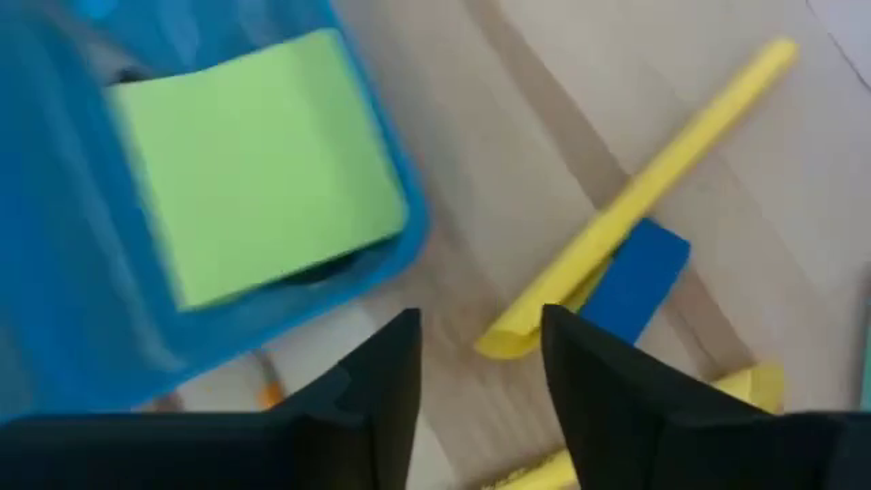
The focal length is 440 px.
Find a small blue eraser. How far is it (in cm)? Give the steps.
Pixel: (640, 278)
Opposite edges: (610, 264), (665, 298)
Size in pixels = sqrt((665 - 610)^2 + (298 - 264)^2) = 65 px
Physical size: about 2.0 cm
Distance = focal length * physical size / size in pixels = 440 * 2.0 / 65 = 13.5 cm
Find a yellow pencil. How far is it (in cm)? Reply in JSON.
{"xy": [640, 198], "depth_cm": 14.2}
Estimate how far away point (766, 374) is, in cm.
13.9
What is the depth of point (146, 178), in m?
0.139
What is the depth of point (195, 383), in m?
0.178
